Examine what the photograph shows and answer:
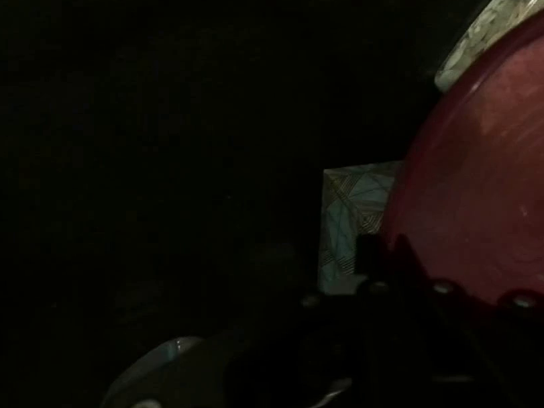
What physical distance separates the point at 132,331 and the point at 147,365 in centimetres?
3.2

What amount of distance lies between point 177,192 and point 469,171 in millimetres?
224

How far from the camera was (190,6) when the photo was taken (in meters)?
0.297

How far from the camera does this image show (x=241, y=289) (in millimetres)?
408

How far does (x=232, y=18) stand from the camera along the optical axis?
1.010 ft

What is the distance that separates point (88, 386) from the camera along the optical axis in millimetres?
408

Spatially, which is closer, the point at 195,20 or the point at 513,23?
the point at 195,20

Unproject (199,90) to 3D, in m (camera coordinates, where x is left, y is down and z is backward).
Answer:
(0.047, -0.073, -0.322)

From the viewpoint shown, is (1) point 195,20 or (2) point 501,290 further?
(1) point 195,20

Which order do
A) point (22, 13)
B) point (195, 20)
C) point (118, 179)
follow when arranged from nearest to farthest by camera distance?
point (22, 13) < point (195, 20) < point (118, 179)

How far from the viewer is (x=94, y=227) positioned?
34.4 cm

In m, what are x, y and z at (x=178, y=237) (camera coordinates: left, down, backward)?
(0.069, 0.025, -0.367)

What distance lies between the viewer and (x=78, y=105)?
0.304 metres

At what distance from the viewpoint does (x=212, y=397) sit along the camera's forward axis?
3.48 inches

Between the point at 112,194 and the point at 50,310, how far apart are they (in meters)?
0.103

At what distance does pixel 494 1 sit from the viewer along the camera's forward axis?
0.358 metres

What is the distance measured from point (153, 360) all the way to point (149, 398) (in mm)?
337

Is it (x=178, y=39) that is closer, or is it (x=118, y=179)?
(x=178, y=39)

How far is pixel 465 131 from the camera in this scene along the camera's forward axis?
0.165 m

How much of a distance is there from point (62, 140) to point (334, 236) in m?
0.197

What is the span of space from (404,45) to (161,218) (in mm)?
213

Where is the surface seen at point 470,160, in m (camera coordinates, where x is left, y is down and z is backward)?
(-0.070, -0.015, -0.171)

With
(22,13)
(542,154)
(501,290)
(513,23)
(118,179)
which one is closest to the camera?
(542,154)
